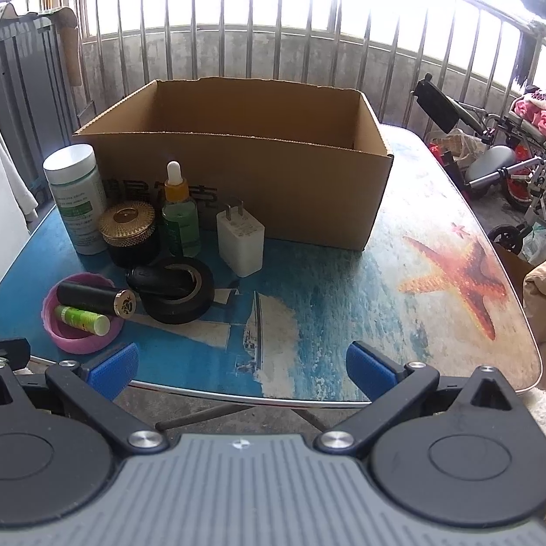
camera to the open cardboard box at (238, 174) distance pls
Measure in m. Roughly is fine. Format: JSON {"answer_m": 0.28}
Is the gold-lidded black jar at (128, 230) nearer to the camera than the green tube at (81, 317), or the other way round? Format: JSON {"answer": "green tube"}
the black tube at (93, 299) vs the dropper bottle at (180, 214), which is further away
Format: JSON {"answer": "dropper bottle"}
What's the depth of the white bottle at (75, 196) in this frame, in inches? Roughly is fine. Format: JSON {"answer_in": 10}
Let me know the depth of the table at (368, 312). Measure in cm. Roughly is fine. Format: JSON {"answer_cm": 27}
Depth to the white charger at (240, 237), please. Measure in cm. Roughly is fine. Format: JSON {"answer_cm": 27}
